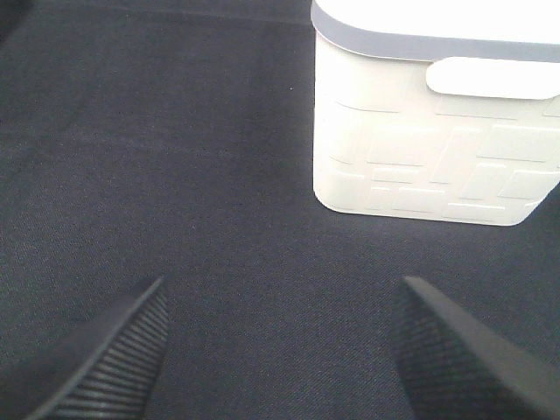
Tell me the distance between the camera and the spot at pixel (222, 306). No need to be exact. About 15 inches.
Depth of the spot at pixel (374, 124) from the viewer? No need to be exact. Somewhere near 13 inches.
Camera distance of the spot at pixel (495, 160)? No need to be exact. 14 inches from the camera.
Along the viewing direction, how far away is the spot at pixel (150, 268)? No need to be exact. It's 16 inches away.
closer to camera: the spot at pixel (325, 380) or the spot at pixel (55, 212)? The nearer one is the spot at pixel (325, 380).
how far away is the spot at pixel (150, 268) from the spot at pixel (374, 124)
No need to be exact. It comes to 9 inches.
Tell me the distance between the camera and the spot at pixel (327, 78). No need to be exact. 13 inches or so.
